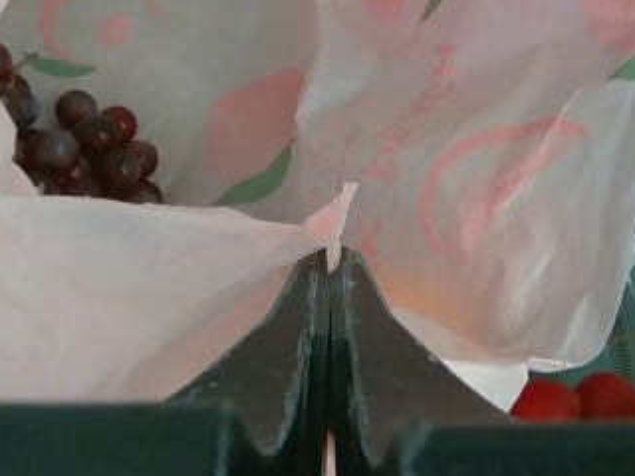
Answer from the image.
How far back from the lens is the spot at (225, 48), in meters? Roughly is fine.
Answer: 0.42 m
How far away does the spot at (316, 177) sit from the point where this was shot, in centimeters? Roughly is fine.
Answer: 35 cm
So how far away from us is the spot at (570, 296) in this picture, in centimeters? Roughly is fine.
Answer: 29 cm
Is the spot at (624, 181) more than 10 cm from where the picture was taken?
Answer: yes
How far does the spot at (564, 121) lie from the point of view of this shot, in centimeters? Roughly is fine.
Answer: 30 cm
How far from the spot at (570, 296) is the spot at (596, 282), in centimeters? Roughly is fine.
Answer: 1 cm
